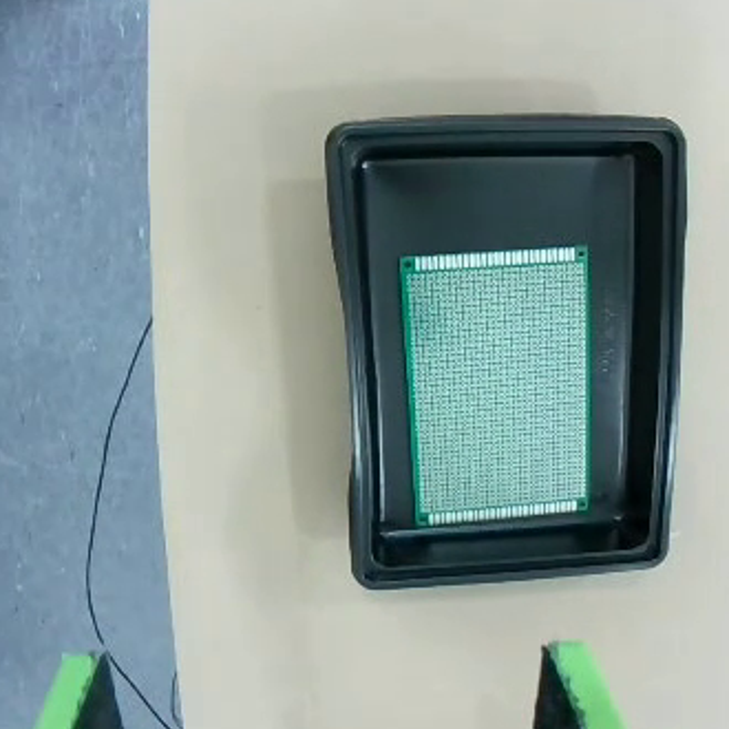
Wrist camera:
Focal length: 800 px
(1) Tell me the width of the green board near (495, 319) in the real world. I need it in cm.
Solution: 7.8 centimeters
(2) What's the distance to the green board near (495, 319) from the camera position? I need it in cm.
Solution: 32.5 centimeters
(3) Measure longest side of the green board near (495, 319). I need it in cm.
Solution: 11.8 centimeters
